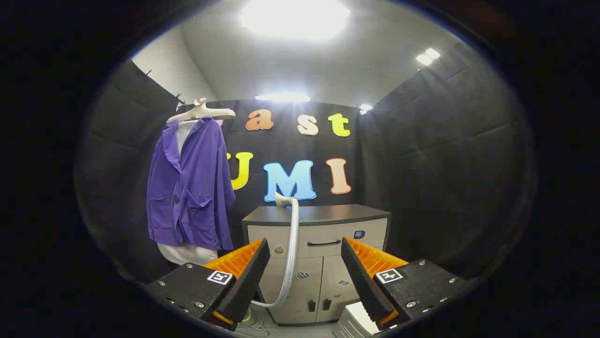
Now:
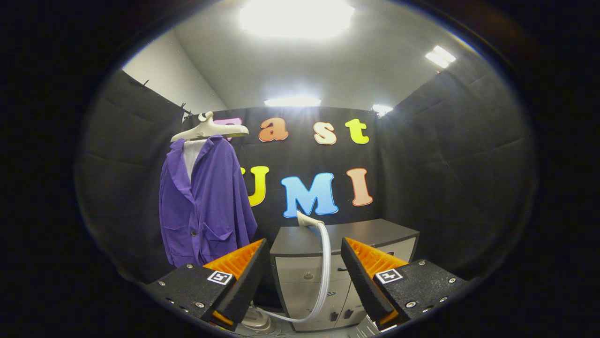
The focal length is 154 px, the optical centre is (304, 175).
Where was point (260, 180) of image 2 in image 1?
[244, 165]
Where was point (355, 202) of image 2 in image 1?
[333, 190]
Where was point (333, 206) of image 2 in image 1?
[311, 192]
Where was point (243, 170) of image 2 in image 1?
[228, 155]
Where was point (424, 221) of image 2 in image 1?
[400, 208]
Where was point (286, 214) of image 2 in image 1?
[266, 198]
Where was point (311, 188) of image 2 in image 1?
[291, 174]
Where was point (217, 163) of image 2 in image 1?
[205, 139]
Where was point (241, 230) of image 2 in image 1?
[220, 201]
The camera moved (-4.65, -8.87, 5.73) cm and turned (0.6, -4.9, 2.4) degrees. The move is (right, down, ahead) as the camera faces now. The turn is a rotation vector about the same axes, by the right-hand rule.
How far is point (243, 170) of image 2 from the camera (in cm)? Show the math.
Match in image 1: (228, 155)
Lens distortion: too large to triangulate
Depth ≈ 101.6 cm
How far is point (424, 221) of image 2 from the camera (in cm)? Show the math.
Match in image 1: (400, 208)
Lens distortion: too large to triangulate
Depth ≈ 68.7 cm
